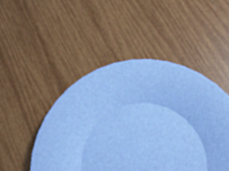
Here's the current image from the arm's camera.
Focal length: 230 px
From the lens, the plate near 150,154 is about 226 mm away.
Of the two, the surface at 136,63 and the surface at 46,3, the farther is the surface at 46,3.
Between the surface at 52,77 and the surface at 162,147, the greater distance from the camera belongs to the surface at 52,77.
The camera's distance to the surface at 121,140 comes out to 235 mm.
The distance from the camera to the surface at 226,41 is 274 mm.
